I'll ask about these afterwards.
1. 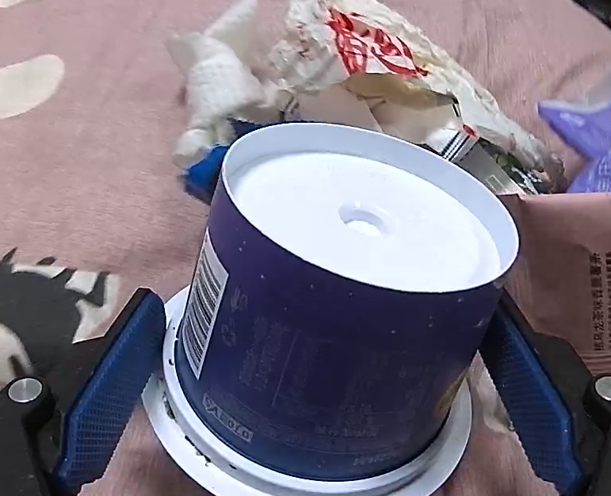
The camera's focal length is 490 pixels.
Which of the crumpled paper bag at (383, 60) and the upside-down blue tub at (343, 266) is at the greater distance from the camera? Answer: crumpled paper bag
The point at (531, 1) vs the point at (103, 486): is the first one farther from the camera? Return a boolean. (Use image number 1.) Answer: true
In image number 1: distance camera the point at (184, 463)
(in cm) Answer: 9.9
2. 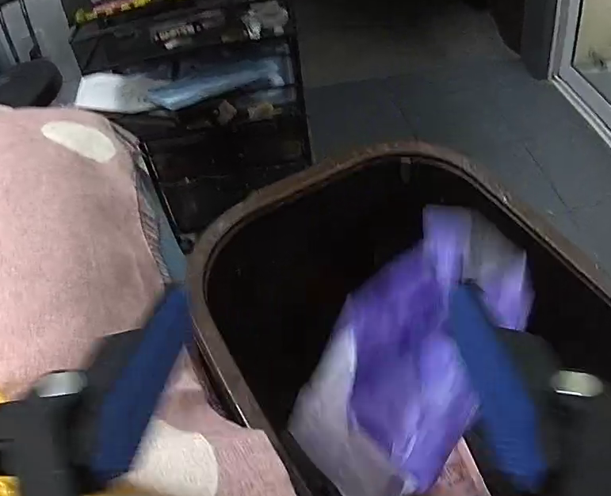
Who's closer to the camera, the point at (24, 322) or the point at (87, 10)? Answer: point at (24, 322)
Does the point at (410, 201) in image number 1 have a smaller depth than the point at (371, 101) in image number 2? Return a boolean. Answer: true
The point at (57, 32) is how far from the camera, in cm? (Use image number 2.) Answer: 113.4
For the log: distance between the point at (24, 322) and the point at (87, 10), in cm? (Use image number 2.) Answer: 57.9
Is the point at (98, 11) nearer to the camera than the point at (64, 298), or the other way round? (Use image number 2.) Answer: point at (64, 298)
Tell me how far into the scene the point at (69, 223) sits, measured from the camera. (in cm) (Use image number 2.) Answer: 27.1
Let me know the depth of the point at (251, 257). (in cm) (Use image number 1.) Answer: 8.3
